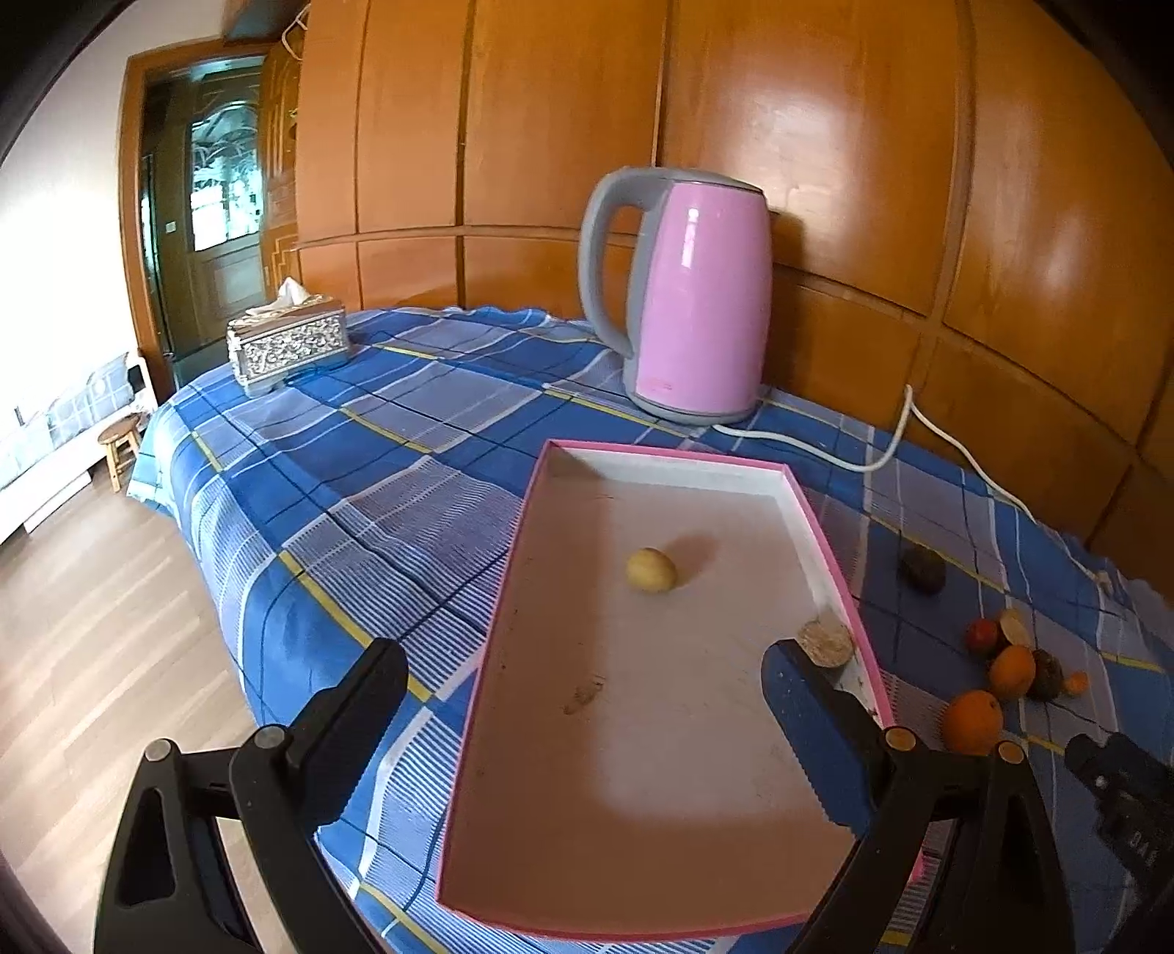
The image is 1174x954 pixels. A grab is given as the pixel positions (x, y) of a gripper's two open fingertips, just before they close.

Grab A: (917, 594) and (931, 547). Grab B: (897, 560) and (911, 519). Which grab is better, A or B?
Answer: A

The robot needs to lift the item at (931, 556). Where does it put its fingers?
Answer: [[915, 594], [930, 546]]

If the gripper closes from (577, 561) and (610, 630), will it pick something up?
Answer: No

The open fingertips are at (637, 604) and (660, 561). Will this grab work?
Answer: Yes

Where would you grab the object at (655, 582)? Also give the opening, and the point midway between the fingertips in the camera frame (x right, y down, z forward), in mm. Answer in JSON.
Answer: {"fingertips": [[594, 560], [710, 589]], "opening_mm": 72, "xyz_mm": [41, 38, 264]}

